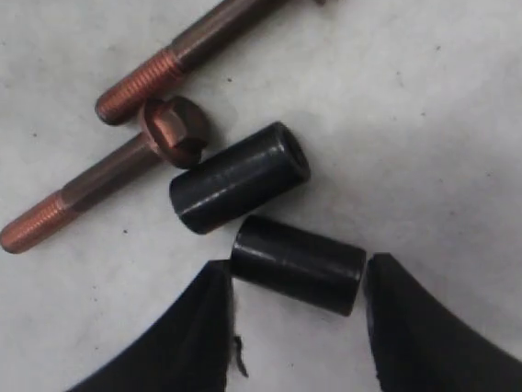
[request] How long is it, the black sleeve?
(1) 3.5 cm
(2) 5.4 cm
(3) 8.5 cm
[reply] 1
[request] need distance the black sleeve at (296, 264) to the bench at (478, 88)
(1) 14.8 cm
(2) 9.8 cm
(3) 4.4 cm
(4) 6.5 cm
[reply] 4
[request] How far does the camera sit from the black sleeve?
(1) 7.8 cm
(2) 3.4 cm
(3) 11.8 cm
(4) 5.2 cm
[reply] 3
[request] Tell me how wide the black sleeve is. (Unit: cm)
[reply] 1.8 cm
[request] how far away is the bench from the camera in this shot
(1) 11.7 cm
(2) 6.3 cm
(3) 21.6 cm
[reply] 1
